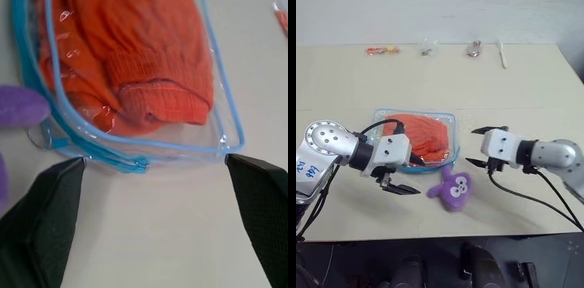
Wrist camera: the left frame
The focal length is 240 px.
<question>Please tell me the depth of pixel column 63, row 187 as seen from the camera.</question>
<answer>Pixel column 63, row 187 is at a depth of 2.9 inches.</answer>
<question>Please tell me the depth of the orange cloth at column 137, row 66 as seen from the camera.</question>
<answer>The orange cloth at column 137, row 66 is at a depth of 6.5 inches.</answer>
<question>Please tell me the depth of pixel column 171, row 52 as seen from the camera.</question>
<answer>Pixel column 171, row 52 is at a depth of 7.4 inches.</answer>
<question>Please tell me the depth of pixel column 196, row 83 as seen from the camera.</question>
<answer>Pixel column 196, row 83 is at a depth of 7.7 inches.</answer>
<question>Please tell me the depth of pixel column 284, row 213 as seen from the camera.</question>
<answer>Pixel column 284, row 213 is at a depth of 2.5 inches.</answer>
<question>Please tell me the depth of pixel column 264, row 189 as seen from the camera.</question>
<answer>Pixel column 264, row 189 is at a depth of 2.8 inches.</answer>
